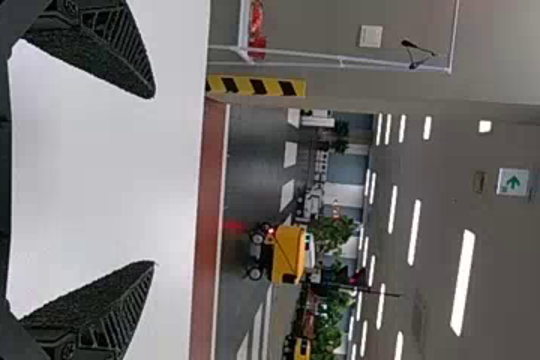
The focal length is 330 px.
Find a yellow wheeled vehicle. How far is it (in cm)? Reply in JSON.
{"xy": [279, 242], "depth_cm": 438.7}
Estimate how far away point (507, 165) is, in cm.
313.5
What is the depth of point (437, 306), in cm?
463.2
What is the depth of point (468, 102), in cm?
193.0
